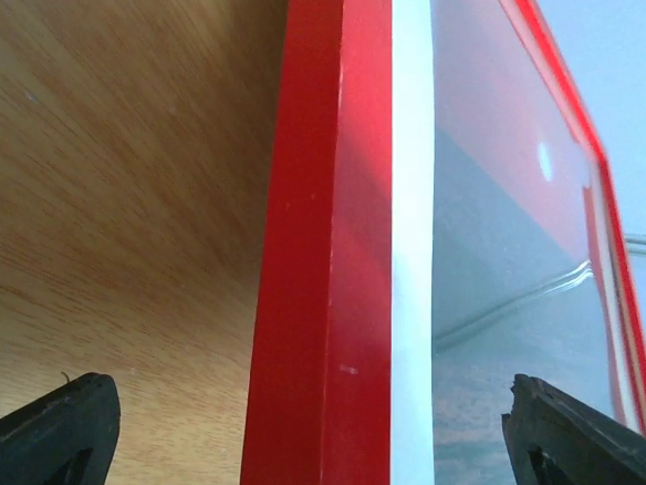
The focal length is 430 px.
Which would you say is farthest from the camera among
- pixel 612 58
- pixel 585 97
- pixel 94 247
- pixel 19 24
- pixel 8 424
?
pixel 585 97

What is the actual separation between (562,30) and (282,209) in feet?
2.01

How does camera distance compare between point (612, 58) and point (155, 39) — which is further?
point (612, 58)

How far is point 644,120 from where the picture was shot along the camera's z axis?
621 mm

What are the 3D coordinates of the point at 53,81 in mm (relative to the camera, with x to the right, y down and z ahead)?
(-67, -40, 105)

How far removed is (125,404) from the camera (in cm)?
13.8

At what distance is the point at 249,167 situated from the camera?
174 millimetres

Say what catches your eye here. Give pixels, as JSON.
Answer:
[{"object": "white mat", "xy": [412, 262]}]

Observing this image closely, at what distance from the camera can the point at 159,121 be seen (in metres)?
0.13

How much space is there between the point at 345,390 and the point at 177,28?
0.12m

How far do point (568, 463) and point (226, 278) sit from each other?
0.13 meters

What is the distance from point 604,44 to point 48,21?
64.3 cm

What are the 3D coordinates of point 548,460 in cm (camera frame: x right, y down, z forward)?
(4.2, 4.1, 8.1)

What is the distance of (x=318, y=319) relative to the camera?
8.1 cm

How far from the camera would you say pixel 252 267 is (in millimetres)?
185

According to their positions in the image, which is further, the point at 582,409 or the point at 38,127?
the point at 38,127

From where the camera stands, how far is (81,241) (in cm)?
11.7

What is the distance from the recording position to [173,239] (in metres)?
0.14
